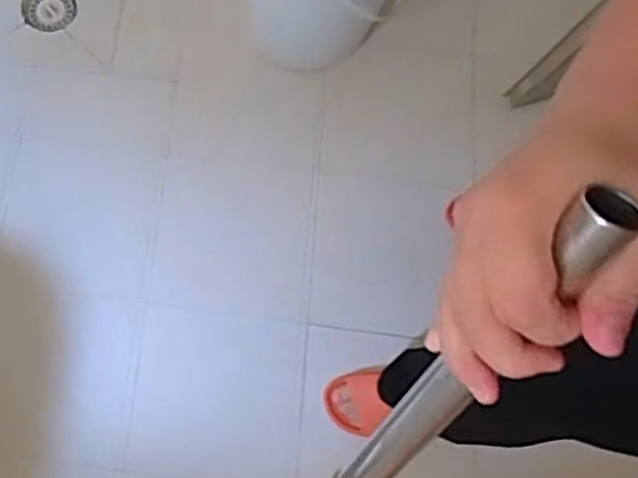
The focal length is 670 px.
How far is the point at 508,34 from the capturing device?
5.036 feet

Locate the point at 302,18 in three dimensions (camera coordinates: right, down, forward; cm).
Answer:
(-4.7, -44.8, 138.5)

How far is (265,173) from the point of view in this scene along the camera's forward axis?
4.399 feet

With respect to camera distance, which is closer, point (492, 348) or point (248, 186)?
point (492, 348)

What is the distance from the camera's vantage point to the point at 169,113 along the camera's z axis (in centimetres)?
133.9

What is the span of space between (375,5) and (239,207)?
443 millimetres

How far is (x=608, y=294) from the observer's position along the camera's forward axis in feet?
1.001

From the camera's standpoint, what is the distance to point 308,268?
1303 millimetres

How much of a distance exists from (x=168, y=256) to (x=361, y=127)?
0.483 metres

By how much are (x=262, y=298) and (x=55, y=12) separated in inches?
30.50

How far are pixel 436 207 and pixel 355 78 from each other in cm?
31.8

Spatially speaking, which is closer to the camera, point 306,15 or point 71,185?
point 71,185

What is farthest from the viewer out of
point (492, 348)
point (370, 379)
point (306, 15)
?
point (306, 15)

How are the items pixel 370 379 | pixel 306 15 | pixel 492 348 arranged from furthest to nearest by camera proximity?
1. pixel 306 15
2. pixel 370 379
3. pixel 492 348

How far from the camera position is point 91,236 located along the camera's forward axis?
1.234 metres

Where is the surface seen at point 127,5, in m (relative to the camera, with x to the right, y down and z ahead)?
(-0.429, -0.522, 1.424)

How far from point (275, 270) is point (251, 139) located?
0.274 meters

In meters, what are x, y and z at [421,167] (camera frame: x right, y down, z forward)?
(0.181, -0.145, 1.434)

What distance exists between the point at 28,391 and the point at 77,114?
0.565m

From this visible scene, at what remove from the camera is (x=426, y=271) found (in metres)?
1.362

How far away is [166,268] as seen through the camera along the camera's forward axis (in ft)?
4.068

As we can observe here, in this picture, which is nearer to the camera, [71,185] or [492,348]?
[492,348]

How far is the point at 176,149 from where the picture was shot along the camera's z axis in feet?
4.330
